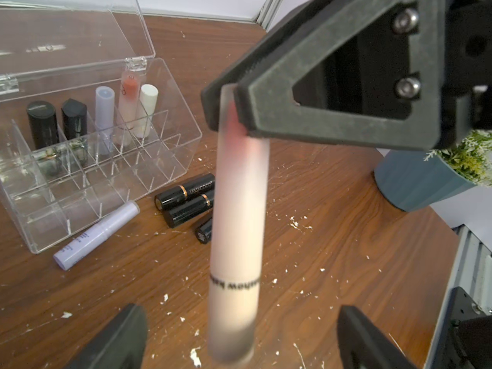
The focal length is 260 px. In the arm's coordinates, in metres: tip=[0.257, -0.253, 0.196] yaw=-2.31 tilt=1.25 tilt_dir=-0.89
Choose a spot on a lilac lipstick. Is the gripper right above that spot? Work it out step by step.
Lilac lipstick: at (98, 235)
Where the gripper would land: (238, 311)
Gap right in the picture ≈ -0.071 m
Gap up in the picture ≈ 0.092 m
Picture right, in the arm's axes = (cos(yaw), sin(yaw)) = (cos(-2.31), sin(-2.31)) = (-0.674, -0.739)
Picture up, in the arm's axes = (-sin(yaw), cos(yaw)) = (0.739, -0.674)
Move = gap right * picture right + gap up * picture up = -0.071 * (-0.674, -0.739) + 0.092 * (0.739, -0.674) = (0.116, -0.010) m
Goal = tip + move = (0.257, -0.253) + (0.116, -0.010) = (0.373, -0.263) m
Length of the move = sqrt(0.116^2 + (-0.010)^2) = 0.116 m
Lined up (within 0.02 m)? 0.116 >= 0.02, so no
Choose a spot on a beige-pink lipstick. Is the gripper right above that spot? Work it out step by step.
Beige-pink lipstick: at (238, 231)
Where the gripper would land: (238, 311)
Gap right in the picture ≈ -0.013 m
Gap up in the picture ≈ 0.013 m
Picture right, in the arm's axes = (cos(yaw), sin(yaw)) = (cos(-2.31), sin(-2.31)) = (-0.674, -0.739)
Picture up, in the arm's axes = (-sin(yaw), cos(yaw)) = (0.739, -0.674)
Move = gap right * picture right + gap up * picture up = -0.013 * (-0.674, -0.739) + 0.013 * (0.739, -0.674) = (0.018, 0.001) m
Goal = tip + move = (0.257, -0.253) + (0.018, 0.001) = (0.275, -0.252) m
Length of the move = sqrt(0.018^2 + 0.001^2) = 0.018 m
Lined up (within 0.02 m)? 0.018 < 0.02, so yes
